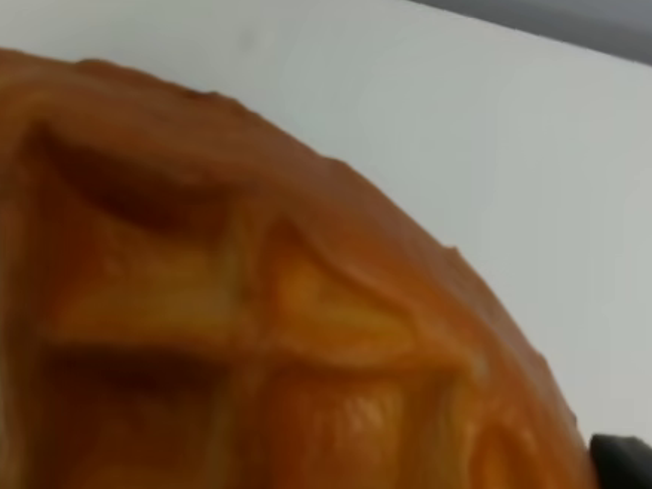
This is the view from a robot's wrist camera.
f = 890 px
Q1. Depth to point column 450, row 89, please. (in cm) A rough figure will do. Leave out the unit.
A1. 35

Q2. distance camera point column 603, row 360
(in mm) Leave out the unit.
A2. 315

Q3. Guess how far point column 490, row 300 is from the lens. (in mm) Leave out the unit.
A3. 317

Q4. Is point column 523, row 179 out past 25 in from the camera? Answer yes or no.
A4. no

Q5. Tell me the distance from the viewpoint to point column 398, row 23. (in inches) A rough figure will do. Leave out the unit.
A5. 14

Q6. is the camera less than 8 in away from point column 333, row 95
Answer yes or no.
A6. no

